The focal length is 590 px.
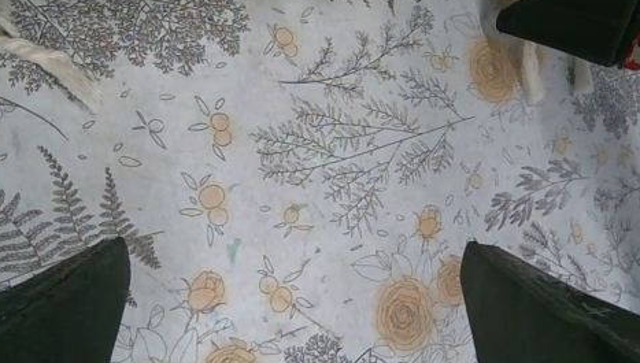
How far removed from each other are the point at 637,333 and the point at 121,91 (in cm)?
22.9

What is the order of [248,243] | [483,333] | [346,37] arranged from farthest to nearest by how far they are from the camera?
[346,37]
[248,243]
[483,333]

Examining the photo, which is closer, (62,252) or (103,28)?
(62,252)

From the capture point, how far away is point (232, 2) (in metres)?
0.296

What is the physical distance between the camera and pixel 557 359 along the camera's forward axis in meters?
0.096

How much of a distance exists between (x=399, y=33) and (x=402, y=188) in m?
0.093

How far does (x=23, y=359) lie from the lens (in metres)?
0.093

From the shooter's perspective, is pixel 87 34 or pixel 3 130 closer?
pixel 3 130

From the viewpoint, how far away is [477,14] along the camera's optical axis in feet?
1.276

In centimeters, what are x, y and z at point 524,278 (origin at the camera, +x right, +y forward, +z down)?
(3.9, 11.4, 1.9)

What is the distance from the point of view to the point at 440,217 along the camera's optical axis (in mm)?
350

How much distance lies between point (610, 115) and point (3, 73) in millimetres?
410

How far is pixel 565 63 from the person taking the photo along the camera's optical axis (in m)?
0.430

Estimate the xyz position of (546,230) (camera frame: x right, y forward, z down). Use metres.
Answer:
(0.151, 0.396, 0.033)

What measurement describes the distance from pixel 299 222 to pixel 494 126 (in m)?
0.159

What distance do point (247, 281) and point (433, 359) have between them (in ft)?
0.406

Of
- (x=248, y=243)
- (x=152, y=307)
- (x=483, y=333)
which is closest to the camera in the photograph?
(x=483, y=333)

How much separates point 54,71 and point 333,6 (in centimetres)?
15.6

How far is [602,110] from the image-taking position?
1.464 ft

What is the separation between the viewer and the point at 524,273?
117mm

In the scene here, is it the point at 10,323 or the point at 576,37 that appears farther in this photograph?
the point at 576,37

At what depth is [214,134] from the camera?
11.12 inches

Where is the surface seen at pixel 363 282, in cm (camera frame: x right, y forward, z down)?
(2.3, 31.6, 5.4)
